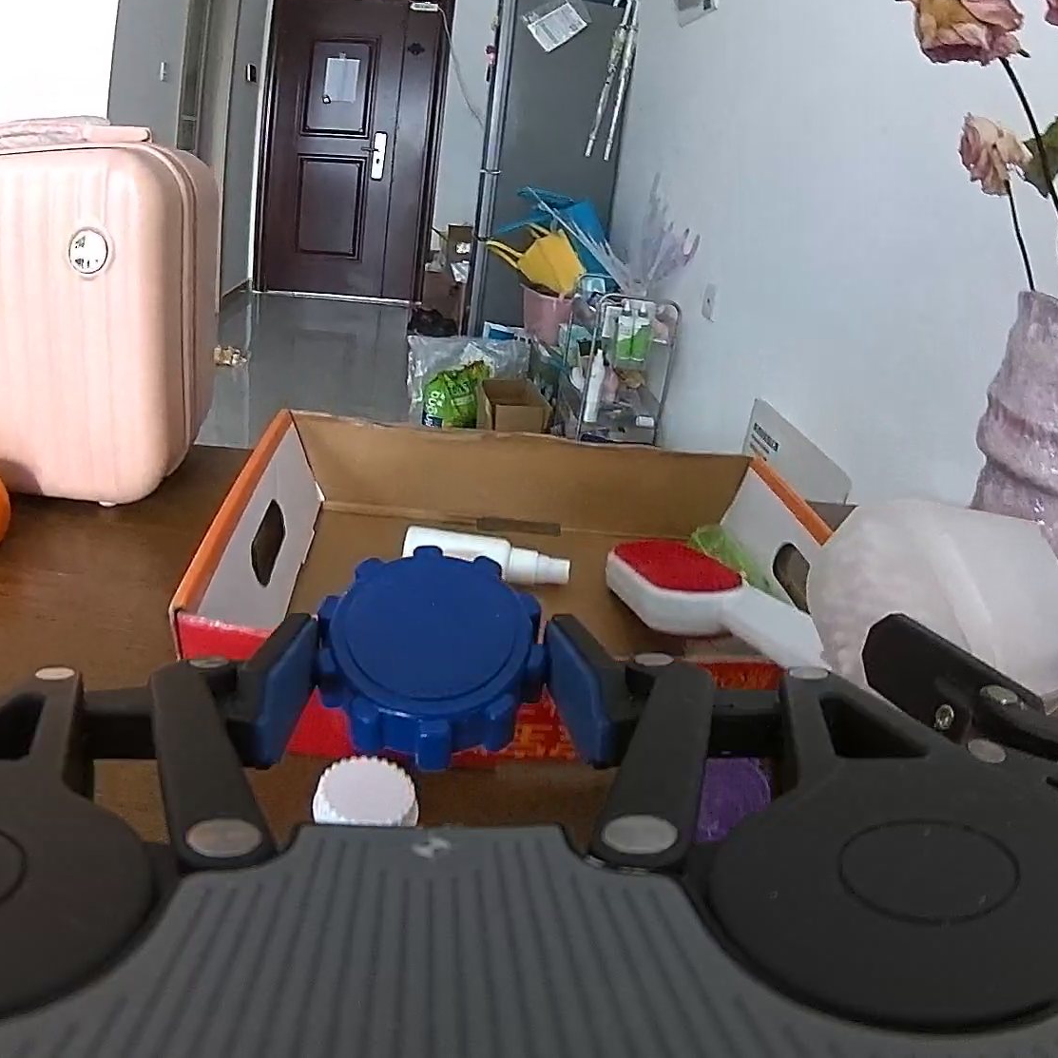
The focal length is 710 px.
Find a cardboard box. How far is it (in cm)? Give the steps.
Pixel: (509, 403)
Endpoints: (478, 404), (549, 407)
Size in pixels = √((549 − 478)² + (407 − 404)²) = 71 px
Actual size ≈ 23.5 cm
Distance = focal length × actual size / size in pixels = 710 × 23.5 / 71 = 235.0 cm
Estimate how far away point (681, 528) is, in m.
0.484
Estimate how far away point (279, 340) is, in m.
3.664
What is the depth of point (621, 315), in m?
1.866
